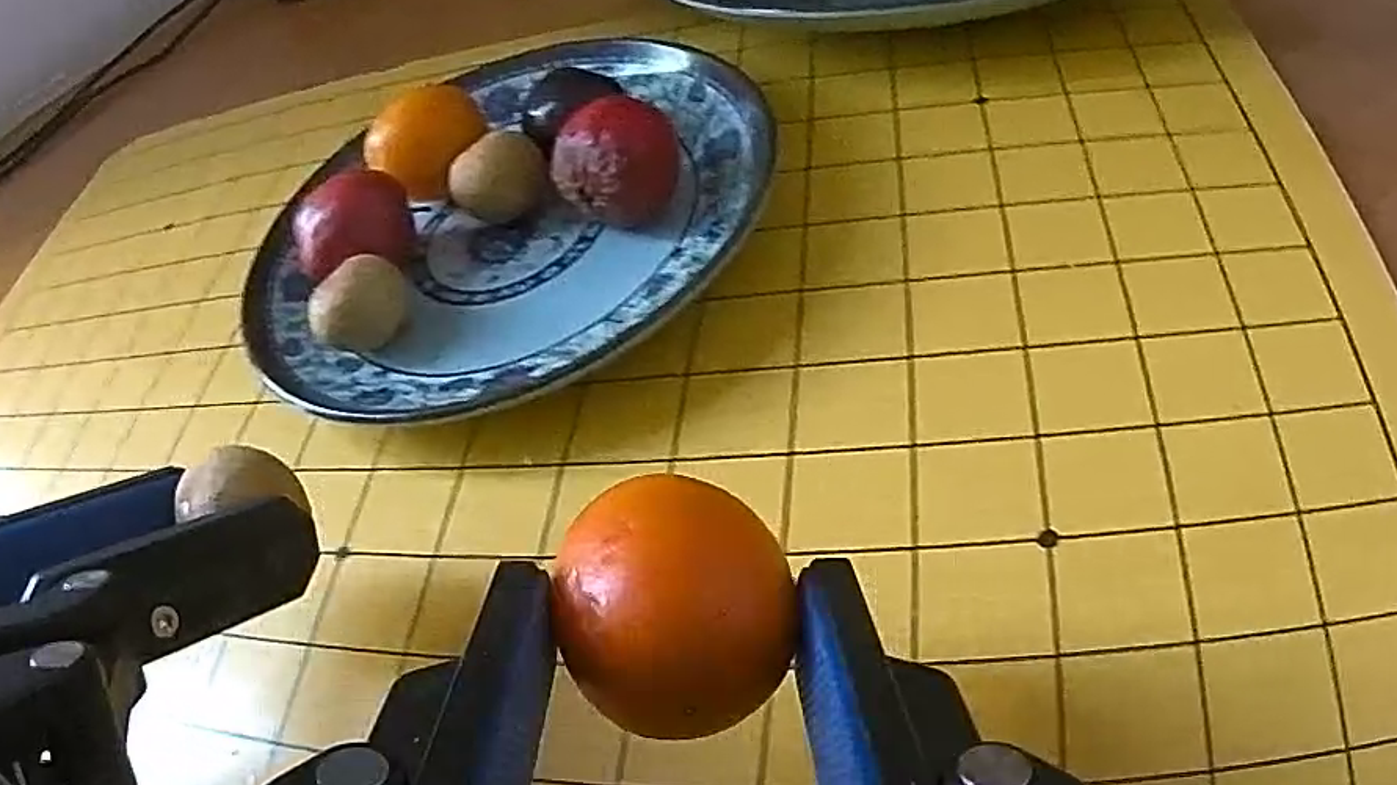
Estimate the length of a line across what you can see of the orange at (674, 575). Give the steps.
True size ≈ 3.3 cm
Edges: (674, 475), (674, 738)
Size in pixels = 738 - 475 = 263 px
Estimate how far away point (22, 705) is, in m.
0.079
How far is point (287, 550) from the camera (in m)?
0.151
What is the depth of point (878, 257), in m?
0.217
